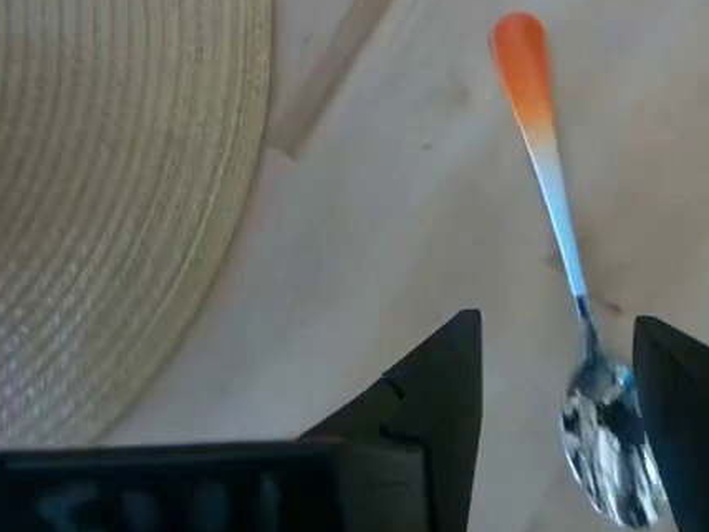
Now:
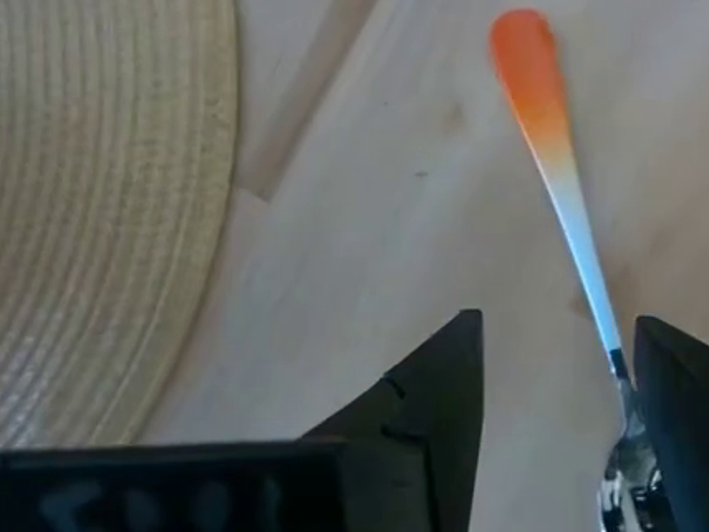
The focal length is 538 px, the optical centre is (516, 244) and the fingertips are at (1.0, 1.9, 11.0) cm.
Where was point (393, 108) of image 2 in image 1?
[407, 86]
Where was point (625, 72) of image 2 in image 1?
[601, 73]
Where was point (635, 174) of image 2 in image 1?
[604, 159]
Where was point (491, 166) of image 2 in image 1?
[487, 142]
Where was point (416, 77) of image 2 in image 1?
[428, 60]
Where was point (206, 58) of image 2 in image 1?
[244, 31]
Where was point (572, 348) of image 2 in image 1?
[544, 296]
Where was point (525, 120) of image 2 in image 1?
[519, 109]
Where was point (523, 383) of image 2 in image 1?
[504, 321]
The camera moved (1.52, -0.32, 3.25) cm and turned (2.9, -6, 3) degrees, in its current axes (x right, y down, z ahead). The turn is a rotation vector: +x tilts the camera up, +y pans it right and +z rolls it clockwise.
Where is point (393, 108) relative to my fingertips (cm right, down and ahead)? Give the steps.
Match in image 1: (407, 86)
Lens distortion: small
Without the rotation = (407, 86) rotated by (-2.9, 6, -3) degrees = (459, 122)
Disparity in x = 459 - 393 = 66 px
Pixels from centre = 459 - 516 = -57 px
Depth = (focal length · move right - pixels from centre · move ahead) / disparity = (538 · 1.52 - (-57) · 3.25) / 66 = (817.76 - (-185.25)) / 66 = 1003.01 / 66 = 15.2 cm
Right of the camera = (x - centre x) · depth / focal length = (393 - 516) · 15.2 / 538 = -3.5 cm
Down from the camera = (y - centre y) · depth / focal length = (108 - 244) · 15.2 / 538 = -3.8 cm
From the fingertips = (right, down, depth) - fingertips = (-3.5, -3.8, 15.2) - (1.0, 1.9, 11.0) = (-4.5, -5.7, 4.2) cm
Between the fingers? no
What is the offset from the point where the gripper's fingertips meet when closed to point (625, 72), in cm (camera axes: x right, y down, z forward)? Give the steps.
Match in image 1: (601, 73)
Lens distortion: small
Without the rotation = (601, 73) rotated by (-2.9, 6, -3) degrees = (650, 94)
Disparity in x = 650 - 625 = 25 px
Pixels from centre = 650 - 516 = 134 px
Depth = (focal length · move right - pixels from centre · move ahead) / disparity = (538 · 1.52 - 134 · 3.25) / 25 = (817.76 - 435.5) / 25 = 382.26 / 25 = 15.3 cm
Right of the camera = (x - centre x) · depth / focal length = (625 - 516) · 15.3 / 538 = 3.1 cm
Down from the camera = (y - centre y) · depth / focal length = (72 - 244) · 15.3 / 538 = -4.9 cm
From the fingertips = (right, down, depth) - fingertips = (3.1, -4.9, 15.3) - (1.0, 1.9, 11.0) = (2.1, -6.8, 4.3) cm
Between the fingers? no
